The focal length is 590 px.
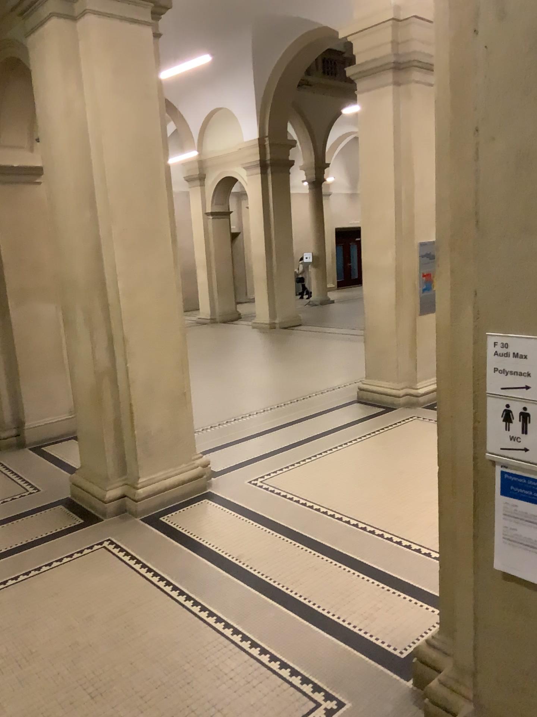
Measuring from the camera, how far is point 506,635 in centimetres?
217

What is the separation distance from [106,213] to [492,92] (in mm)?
3433

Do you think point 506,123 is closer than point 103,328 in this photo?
Yes

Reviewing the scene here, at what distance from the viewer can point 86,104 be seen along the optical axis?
4.53 meters

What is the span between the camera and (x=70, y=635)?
3.43 metres

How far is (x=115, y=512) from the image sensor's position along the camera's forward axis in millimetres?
4914

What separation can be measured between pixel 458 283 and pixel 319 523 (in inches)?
109

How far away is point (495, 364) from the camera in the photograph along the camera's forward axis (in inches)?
80.7

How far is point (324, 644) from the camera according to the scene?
3229mm

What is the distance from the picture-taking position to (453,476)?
261 centimetres

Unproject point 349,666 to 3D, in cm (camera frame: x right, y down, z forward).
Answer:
(42, 162, 305)

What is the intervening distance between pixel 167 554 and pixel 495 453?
2849 mm

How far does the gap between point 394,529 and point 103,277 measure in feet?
9.85

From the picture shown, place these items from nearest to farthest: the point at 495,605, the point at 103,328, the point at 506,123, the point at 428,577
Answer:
the point at 506,123 < the point at 495,605 < the point at 428,577 < the point at 103,328

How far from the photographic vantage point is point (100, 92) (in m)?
4.60

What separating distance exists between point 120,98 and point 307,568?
385 centimetres

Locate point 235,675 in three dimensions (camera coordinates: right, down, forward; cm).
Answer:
(-17, 166, 304)

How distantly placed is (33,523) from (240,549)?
174 cm

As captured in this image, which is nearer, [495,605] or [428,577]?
[495,605]

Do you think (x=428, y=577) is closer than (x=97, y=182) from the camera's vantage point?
Yes

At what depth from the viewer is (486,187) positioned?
77.8 inches

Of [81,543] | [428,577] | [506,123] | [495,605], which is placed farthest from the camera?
[81,543]

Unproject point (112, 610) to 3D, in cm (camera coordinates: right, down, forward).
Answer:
(-95, 159, 364)
